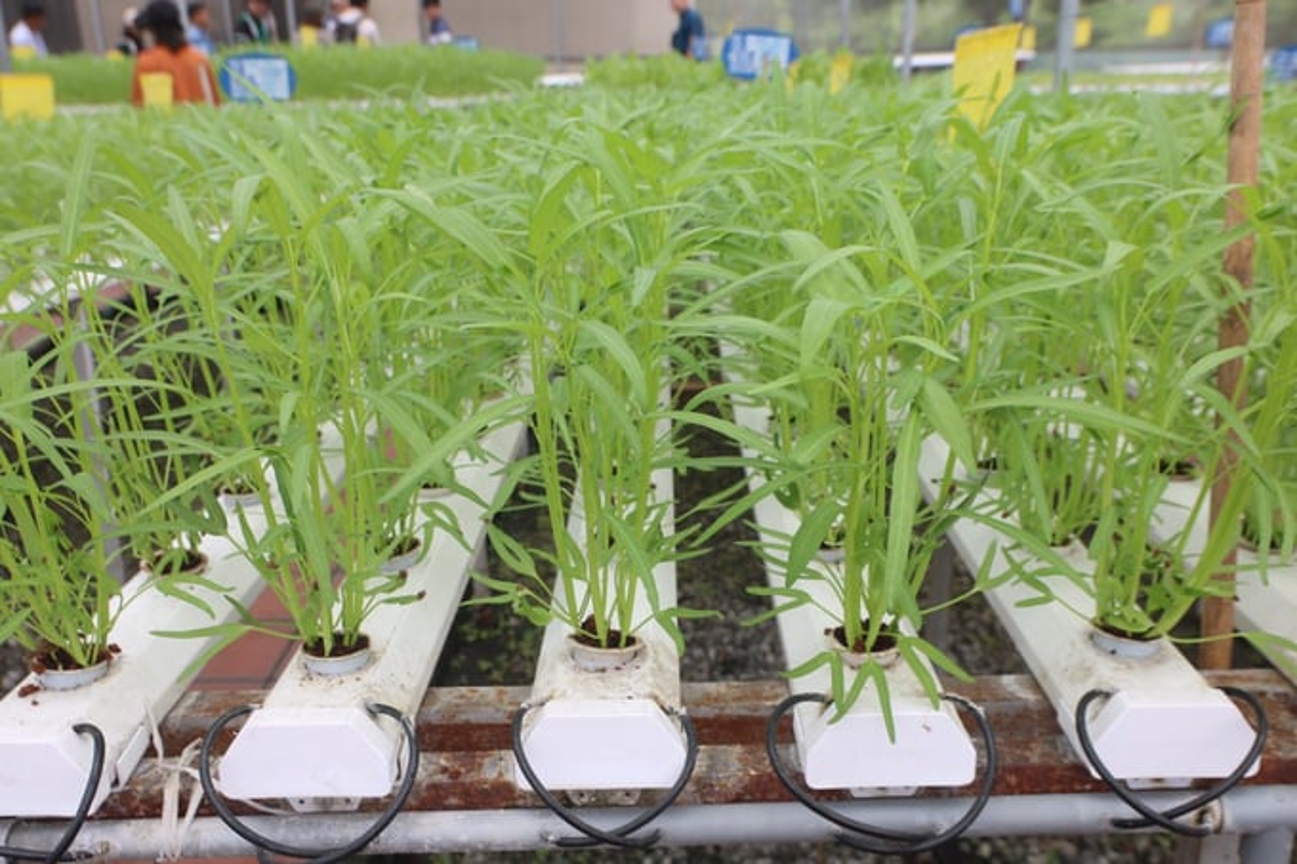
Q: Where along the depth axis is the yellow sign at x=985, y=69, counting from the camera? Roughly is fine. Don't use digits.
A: two hundred seventy-seven centimetres
